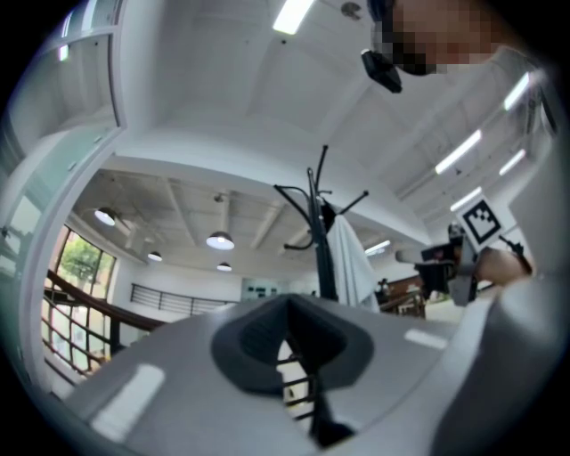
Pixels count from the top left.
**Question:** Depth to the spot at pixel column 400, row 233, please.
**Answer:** About 217.6 centimeters.

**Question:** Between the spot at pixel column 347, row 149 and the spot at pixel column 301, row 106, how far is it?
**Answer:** About 128.1 centimeters.

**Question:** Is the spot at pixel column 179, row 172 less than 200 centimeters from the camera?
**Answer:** Yes.

